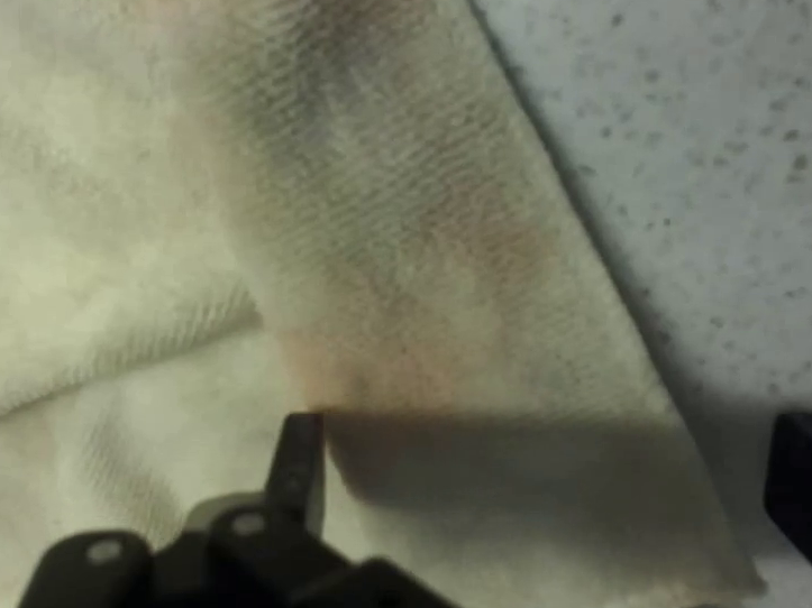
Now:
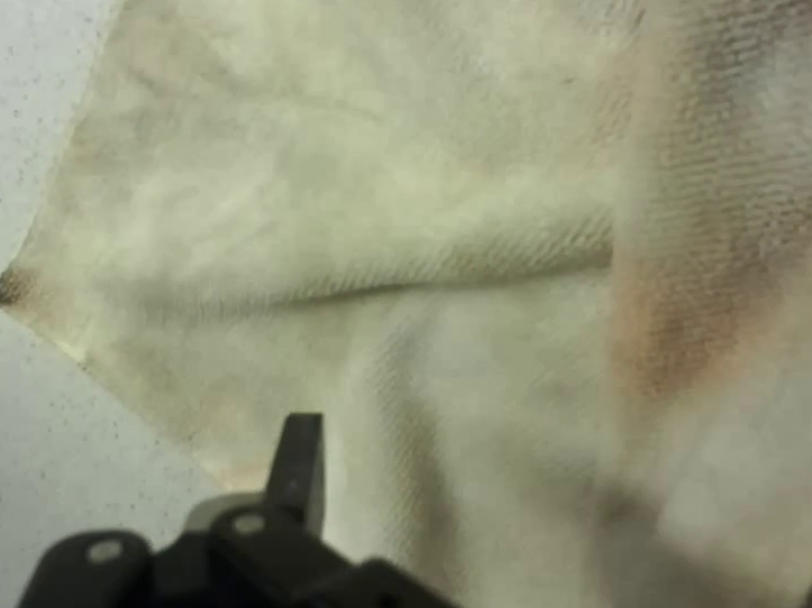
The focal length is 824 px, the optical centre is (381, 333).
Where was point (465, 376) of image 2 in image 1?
[177, 444]
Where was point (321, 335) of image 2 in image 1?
[27, 441]
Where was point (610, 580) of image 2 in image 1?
hidden
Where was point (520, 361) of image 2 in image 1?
[220, 417]
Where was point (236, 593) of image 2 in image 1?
on the gripper
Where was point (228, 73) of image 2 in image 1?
out of view
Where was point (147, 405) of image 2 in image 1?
out of view
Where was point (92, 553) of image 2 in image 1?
on the gripper
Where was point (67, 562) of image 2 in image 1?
on the gripper
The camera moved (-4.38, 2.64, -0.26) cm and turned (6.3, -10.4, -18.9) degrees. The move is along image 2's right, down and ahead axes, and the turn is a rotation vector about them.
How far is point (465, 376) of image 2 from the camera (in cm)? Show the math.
Same point in image 1: (177, 444)
Lens distortion: small
With the camera's turn undone = (177, 444) rotated by (-6.3, 10.4, 18.9) degrees = (287, 484)
Shift in x = 287 − 465 = -178 px
Pixels from centre = 287 − 381 = -94 px
Depth = (focal length × move right − pixels from centre × move ahead) ÷ shift = (824 × (-4.38) − (-94) × (-0.26)) ÷ (-178) = (-3609.12 − 24.44) ÷ (-178) = -3633.56 ÷ (-178) = 20.4 cm
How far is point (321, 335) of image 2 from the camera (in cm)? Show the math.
Same point in image 1: (27, 441)
Lens distortion: small
With the camera's turn undone = (27, 441) rotated by (-6.3, 10.4, 18.9) degrees = (158, 432)
Shift in x = 158 − 321 = -163 px
Pixels from centre = 158 − 381 = -223 px
Depth = (focal length × move right − pixels from centre × move ahead) ÷ shift = (824 × (-4.38) − (-223) × (-0.26)) ÷ (-163) = (-3609.12 − 57.98) ÷ (-163) = -3667.1 ÷ (-163) = 22.5 cm
